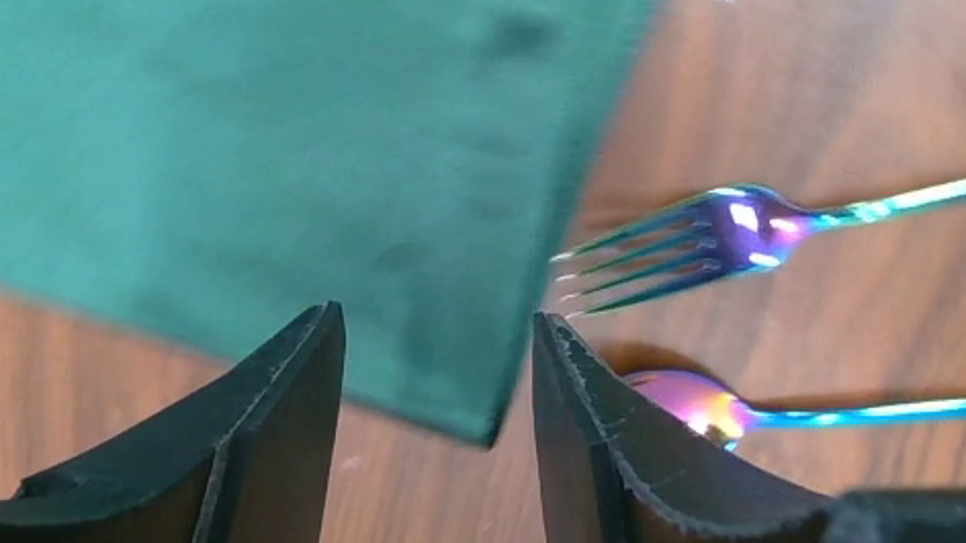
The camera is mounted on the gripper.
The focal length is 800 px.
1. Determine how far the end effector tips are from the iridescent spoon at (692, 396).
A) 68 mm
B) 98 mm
B
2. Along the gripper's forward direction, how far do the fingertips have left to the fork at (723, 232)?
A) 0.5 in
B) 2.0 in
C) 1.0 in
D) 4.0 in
B
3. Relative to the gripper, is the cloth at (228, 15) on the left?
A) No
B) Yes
B
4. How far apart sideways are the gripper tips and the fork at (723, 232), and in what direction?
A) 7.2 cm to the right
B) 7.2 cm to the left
A
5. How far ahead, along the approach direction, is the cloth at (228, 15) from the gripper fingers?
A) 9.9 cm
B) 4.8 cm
A
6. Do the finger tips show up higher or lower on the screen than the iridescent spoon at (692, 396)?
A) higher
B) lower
A
